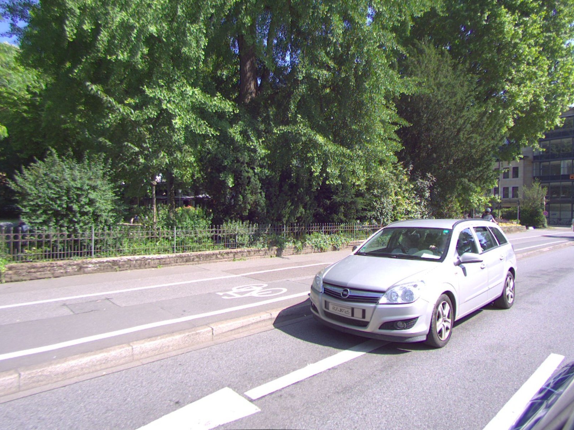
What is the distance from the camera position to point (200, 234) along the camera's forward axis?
397 inches

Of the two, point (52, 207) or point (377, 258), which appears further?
point (52, 207)

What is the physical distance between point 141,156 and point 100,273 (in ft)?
10.2

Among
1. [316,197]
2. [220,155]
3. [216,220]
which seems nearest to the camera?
[220,155]

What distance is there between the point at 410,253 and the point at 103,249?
6677 mm

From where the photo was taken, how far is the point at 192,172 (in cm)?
1224

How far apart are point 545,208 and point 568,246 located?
163 ft

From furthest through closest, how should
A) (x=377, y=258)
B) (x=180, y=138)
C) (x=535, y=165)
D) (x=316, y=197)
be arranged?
(x=535, y=165) > (x=316, y=197) > (x=180, y=138) > (x=377, y=258)

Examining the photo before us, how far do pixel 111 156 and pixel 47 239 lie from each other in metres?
2.75

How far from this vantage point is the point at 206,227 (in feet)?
35.3

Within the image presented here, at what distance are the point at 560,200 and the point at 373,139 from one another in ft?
198

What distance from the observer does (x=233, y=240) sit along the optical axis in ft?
34.8

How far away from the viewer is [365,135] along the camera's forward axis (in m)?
12.3

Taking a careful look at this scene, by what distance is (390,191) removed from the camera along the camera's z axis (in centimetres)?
1719

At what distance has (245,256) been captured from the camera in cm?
1062

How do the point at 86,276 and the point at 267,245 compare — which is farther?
the point at 267,245

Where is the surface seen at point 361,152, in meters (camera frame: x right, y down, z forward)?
(2.49, -2.02, 12.15)

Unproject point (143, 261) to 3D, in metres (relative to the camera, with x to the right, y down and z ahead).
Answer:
(-3.48, 1.09, 8.44)

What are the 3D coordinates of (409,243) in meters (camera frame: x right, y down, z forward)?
(2.06, 0.46, 6.16)

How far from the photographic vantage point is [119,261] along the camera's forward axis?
8.06 meters

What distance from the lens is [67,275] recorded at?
7279 mm

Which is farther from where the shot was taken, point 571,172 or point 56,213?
point 571,172

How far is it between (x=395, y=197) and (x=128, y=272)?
12956 mm
